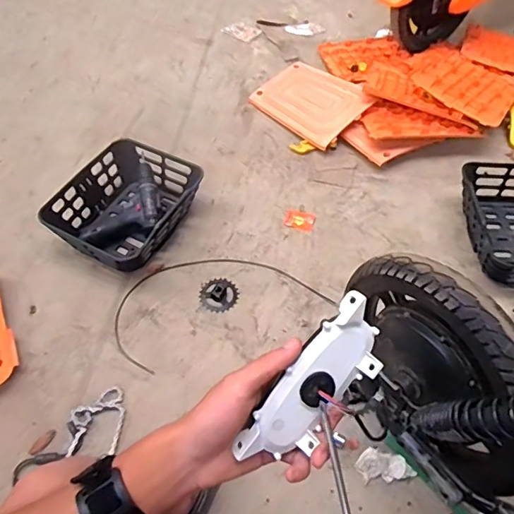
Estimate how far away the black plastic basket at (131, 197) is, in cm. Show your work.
Edge pixels: (159, 150), (81, 253)
Real span ~ 31.2 cm
Span in pixels = sqrt((159 - 81)**2 + (253 - 150)**2) = 129 px
Focal length ~ 480 px
Distance = focal length * real span / span in pixels = 480 * 31.2 / 129 = 116.1 cm
